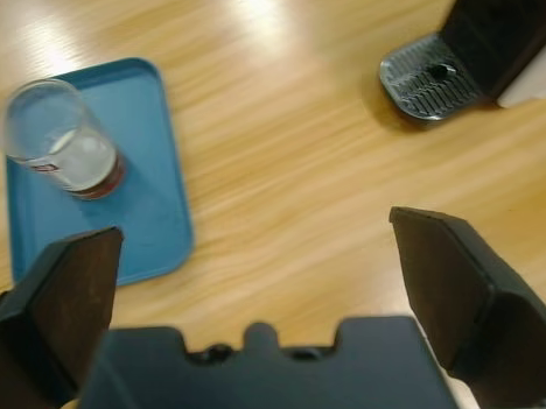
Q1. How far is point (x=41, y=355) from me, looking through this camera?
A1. 7.4 centimetres.

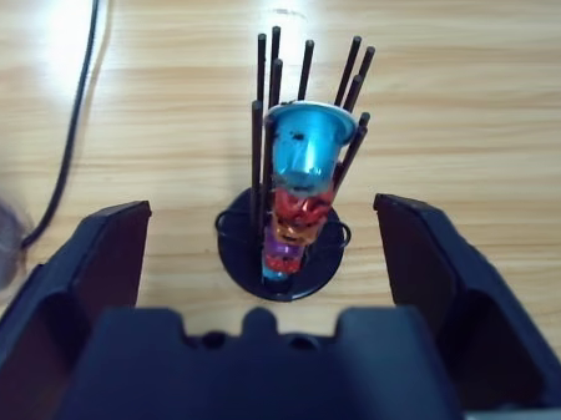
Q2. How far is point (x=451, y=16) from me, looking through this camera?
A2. 46.5 centimetres.

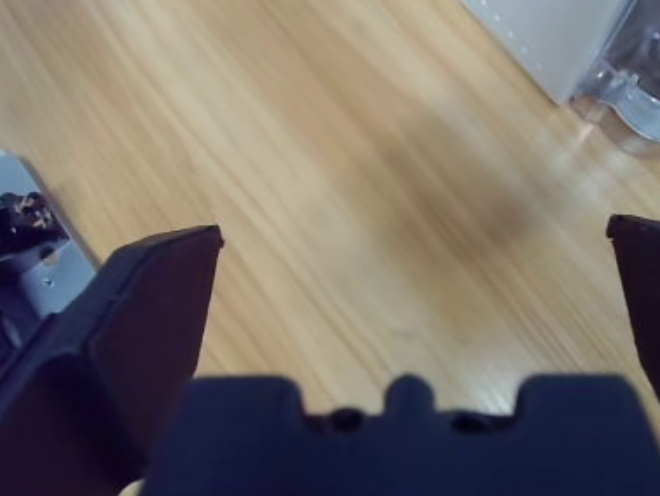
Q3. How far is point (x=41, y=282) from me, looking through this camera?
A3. 33.5 centimetres.

